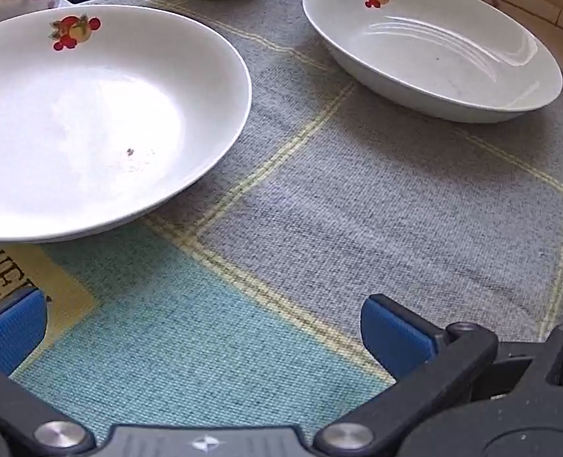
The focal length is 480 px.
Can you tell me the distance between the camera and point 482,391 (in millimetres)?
91

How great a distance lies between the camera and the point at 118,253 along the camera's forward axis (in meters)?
0.18

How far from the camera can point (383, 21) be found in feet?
1.10

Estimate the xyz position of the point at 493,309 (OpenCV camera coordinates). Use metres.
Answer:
(0.090, 0.035, 0.190)

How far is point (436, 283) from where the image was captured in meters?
0.20

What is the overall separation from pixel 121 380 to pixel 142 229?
0.07 metres

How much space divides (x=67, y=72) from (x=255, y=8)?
0.513 feet

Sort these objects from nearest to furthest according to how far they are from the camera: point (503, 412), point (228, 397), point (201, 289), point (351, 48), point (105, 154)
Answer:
point (503, 412) → point (228, 397) → point (201, 289) → point (105, 154) → point (351, 48)

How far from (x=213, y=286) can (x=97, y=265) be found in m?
0.05

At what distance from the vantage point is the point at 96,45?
25.8 centimetres

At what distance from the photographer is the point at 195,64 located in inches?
9.45

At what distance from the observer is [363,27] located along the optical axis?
12.80 inches

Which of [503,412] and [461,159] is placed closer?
[503,412]

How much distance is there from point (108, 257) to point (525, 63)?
0.30m

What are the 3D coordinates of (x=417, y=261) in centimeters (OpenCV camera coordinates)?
(5.8, 1.5, 20.3)

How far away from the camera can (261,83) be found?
272 mm

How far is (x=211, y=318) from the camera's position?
17.3 centimetres

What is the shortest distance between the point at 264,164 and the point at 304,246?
51 mm

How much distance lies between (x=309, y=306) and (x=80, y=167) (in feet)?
0.39

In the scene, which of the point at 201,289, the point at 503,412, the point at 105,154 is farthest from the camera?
the point at 105,154

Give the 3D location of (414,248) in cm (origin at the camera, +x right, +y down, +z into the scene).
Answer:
(5.8, 0.9, 20.7)

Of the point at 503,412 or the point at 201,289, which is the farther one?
the point at 201,289

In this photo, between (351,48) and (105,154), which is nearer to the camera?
(105,154)
